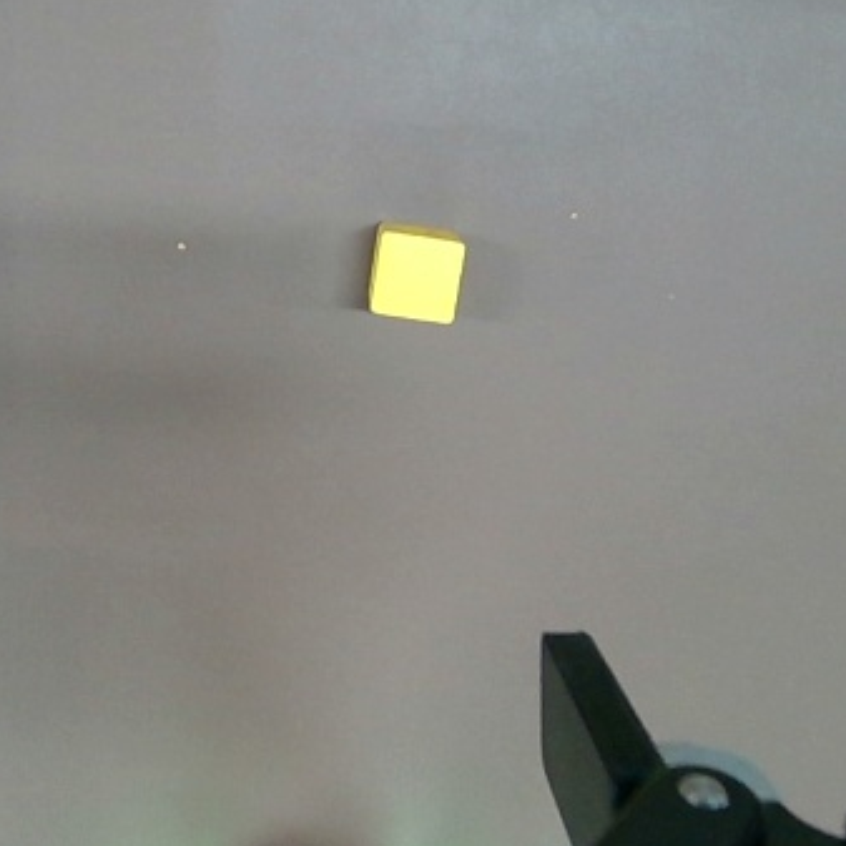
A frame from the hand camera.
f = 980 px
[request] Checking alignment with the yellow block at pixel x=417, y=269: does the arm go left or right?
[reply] right
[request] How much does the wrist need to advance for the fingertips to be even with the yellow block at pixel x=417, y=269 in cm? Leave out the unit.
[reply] 41.5
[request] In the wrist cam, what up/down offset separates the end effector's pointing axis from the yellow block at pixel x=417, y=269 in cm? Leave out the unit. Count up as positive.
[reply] 3.0
